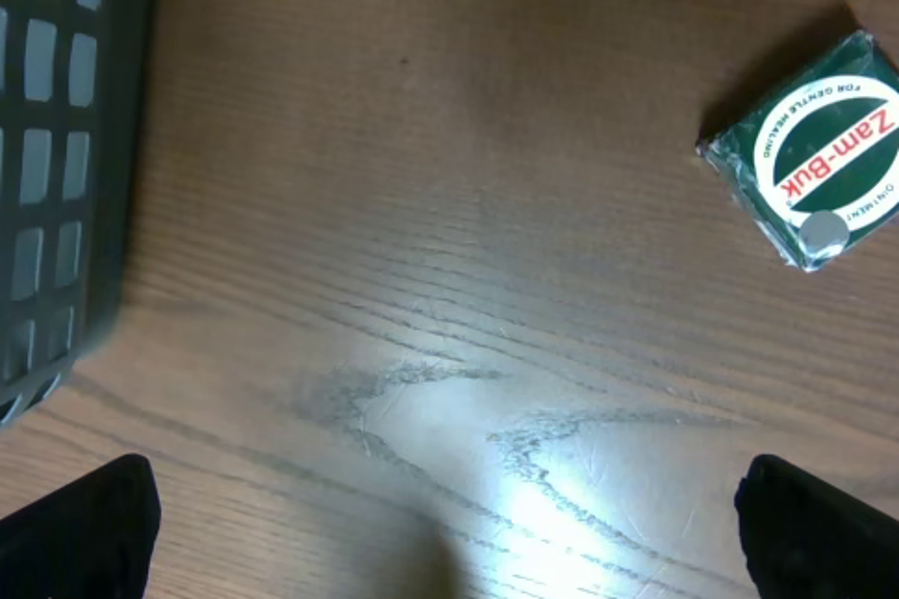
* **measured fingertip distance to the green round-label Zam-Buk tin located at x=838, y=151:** 203 millimeters
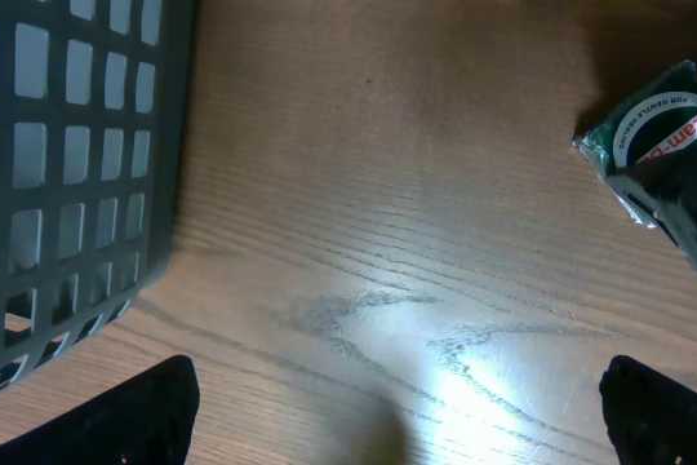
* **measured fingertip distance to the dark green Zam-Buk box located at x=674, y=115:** 209 millimeters
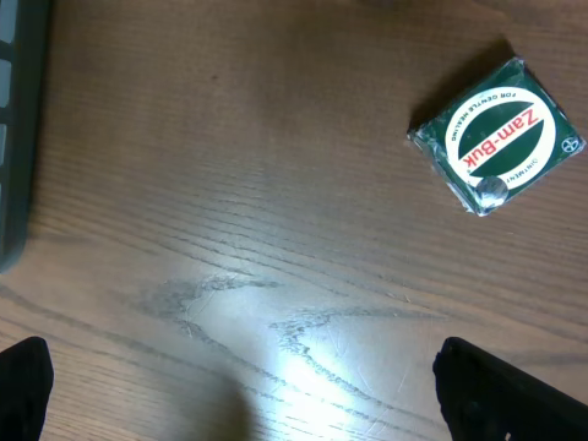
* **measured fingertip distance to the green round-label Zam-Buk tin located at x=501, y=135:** 203 millimeters
